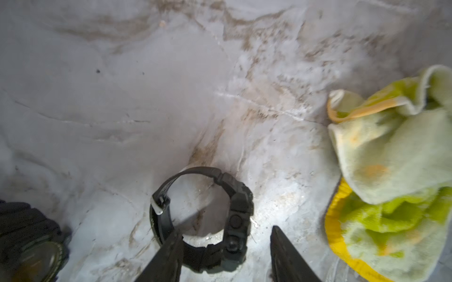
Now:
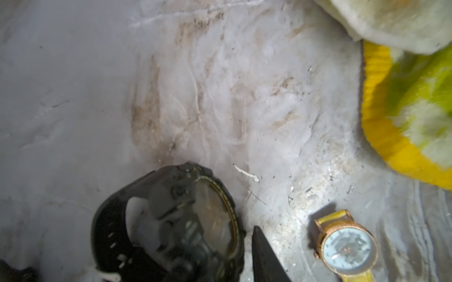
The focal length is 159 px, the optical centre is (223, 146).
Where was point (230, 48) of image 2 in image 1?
[273, 139]
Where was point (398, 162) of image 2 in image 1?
[334, 247]
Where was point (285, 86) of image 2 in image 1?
[295, 176]
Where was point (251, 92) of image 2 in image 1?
[274, 171]
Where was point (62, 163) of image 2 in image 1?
[126, 164]
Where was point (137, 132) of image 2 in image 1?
[191, 166]
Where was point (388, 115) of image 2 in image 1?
[340, 219]
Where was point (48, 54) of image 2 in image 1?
[147, 81]
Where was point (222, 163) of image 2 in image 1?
hidden
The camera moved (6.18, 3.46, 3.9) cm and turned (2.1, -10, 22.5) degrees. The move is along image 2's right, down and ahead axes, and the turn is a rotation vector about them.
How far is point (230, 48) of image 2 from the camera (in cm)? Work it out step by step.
Match in image 1: (273, 139)
Lens distortion: small, but non-square pixels can throw off triangulation
Depth by eye: about 10.0 cm
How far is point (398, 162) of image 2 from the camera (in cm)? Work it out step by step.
Match in image 1: (334, 247)
Lens distortion: small, but non-square pixels can throw off triangulation
Depth by eye: about 8.5 cm
